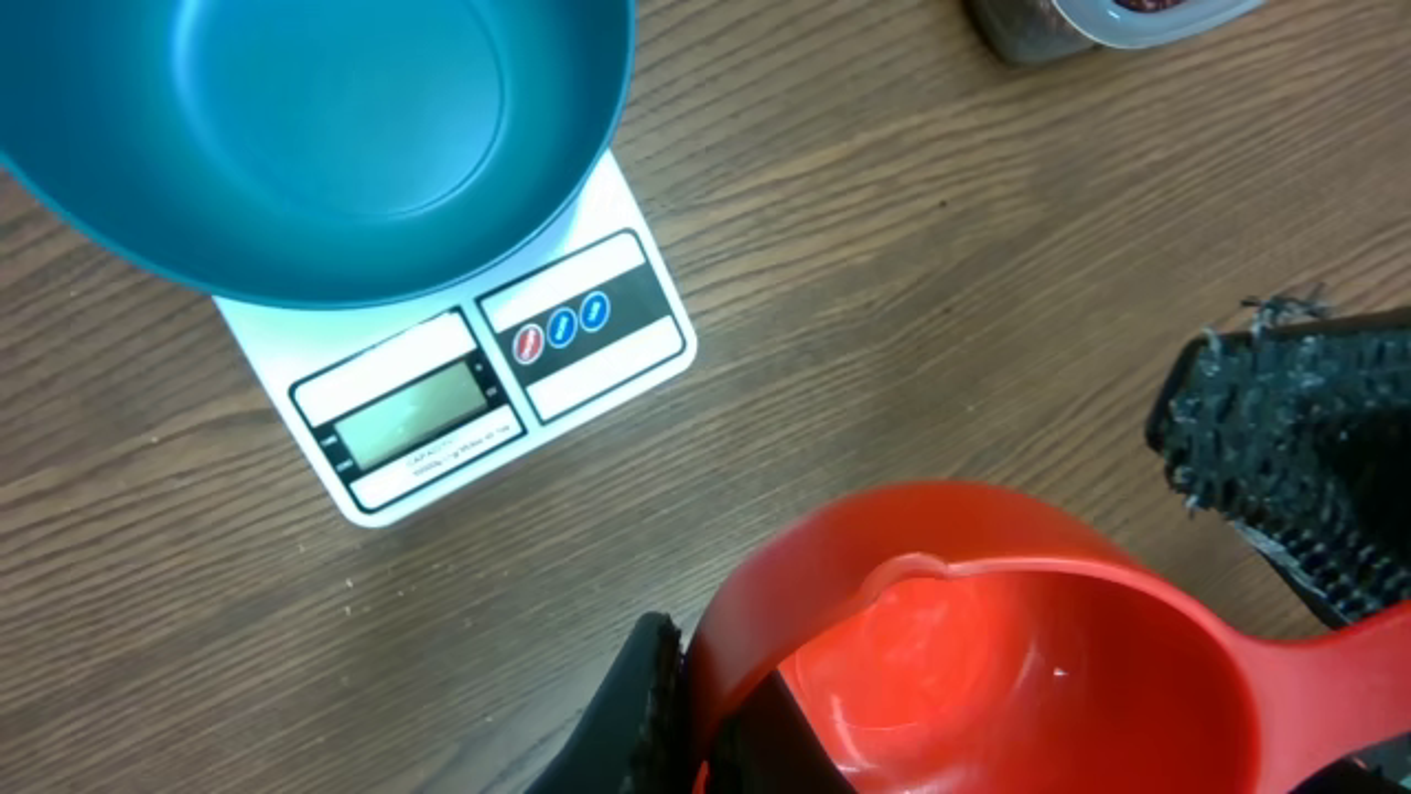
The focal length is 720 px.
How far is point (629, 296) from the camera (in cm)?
28.6
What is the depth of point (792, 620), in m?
0.07
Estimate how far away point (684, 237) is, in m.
0.31
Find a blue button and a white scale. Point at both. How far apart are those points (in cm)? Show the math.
Blue button: at (596, 309), depth ≈ 28.3 cm
White scale: at (424, 387), depth ≈ 26.7 cm
Difference in the image plane ≈ 6.9 cm
Depth difference = 28.3 - 26.7 = 1.6 cm
Straight-line distance = √(difference in the image plane² + depth difference²) = √(6.9² + 1.6²) = 7.1 cm
